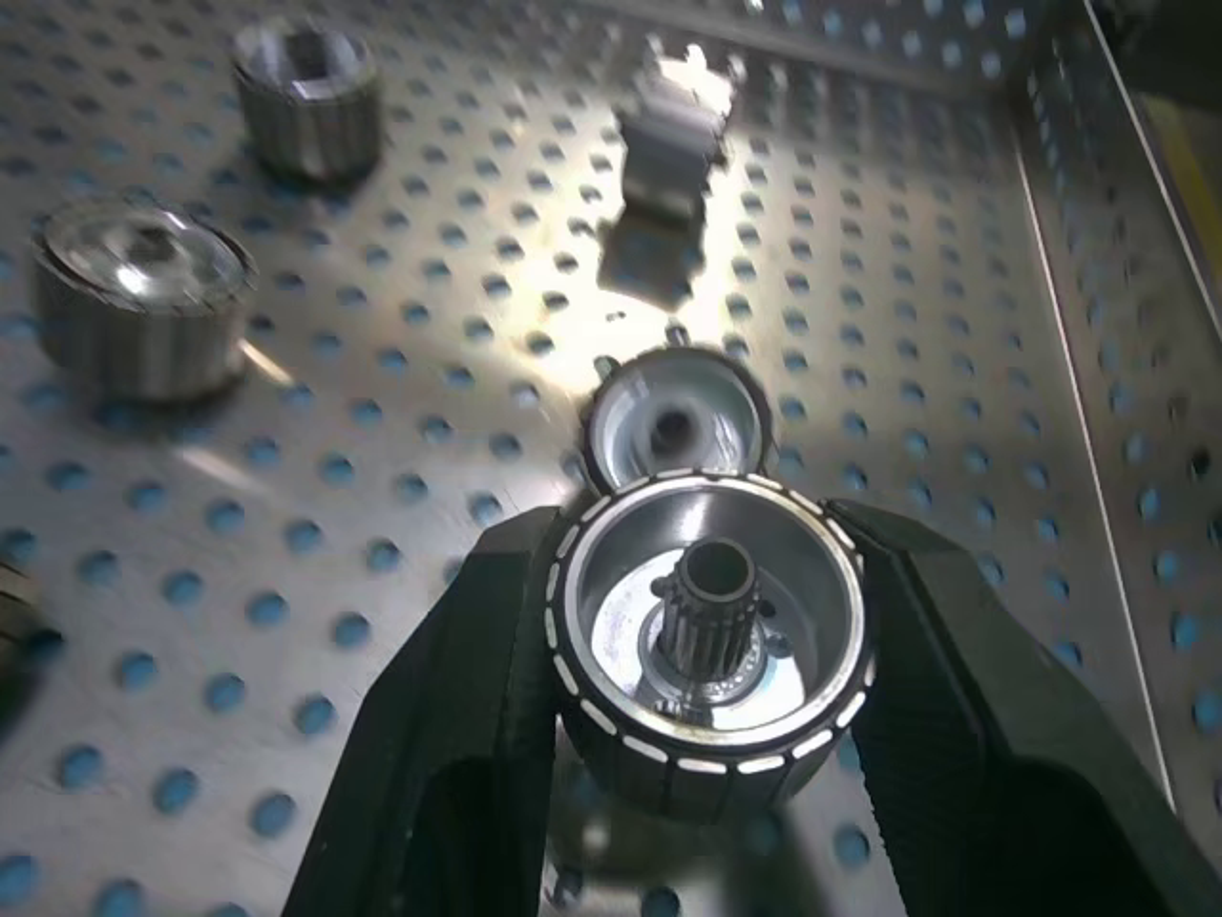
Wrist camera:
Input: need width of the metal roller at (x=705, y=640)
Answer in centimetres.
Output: around 3.5 centimetres
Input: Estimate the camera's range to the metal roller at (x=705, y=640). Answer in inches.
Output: around 3.3 inches
